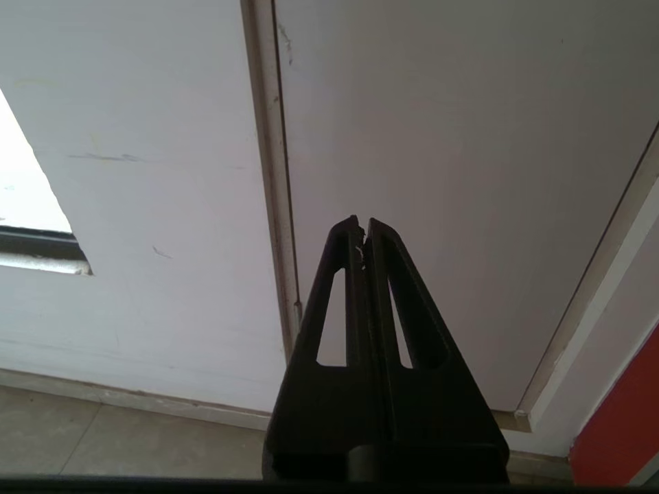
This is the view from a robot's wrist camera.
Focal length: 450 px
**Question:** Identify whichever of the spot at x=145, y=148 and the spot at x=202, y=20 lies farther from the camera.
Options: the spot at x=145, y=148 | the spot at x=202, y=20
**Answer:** the spot at x=145, y=148

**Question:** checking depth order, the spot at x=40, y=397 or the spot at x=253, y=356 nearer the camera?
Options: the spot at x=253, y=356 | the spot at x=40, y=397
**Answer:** the spot at x=253, y=356

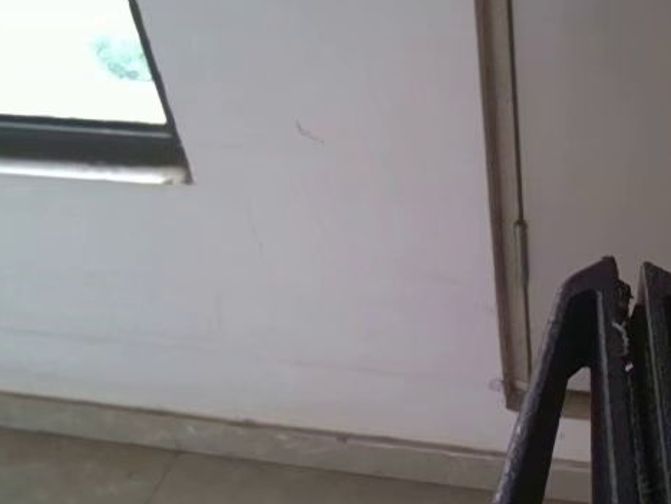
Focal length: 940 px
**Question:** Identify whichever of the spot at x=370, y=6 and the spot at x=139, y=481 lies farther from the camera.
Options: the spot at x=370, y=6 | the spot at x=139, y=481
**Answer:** the spot at x=139, y=481

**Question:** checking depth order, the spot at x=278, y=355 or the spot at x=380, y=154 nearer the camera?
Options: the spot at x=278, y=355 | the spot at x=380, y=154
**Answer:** the spot at x=380, y=154

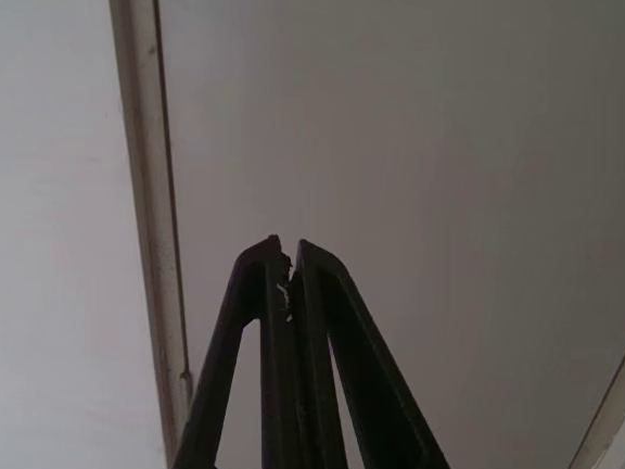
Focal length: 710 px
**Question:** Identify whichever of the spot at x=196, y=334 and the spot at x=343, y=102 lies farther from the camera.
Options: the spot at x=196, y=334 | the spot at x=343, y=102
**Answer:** the spot at x=196, y=334

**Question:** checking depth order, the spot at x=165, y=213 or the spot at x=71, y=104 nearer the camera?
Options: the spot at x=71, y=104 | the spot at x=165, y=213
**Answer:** the spot at x=71, y=104

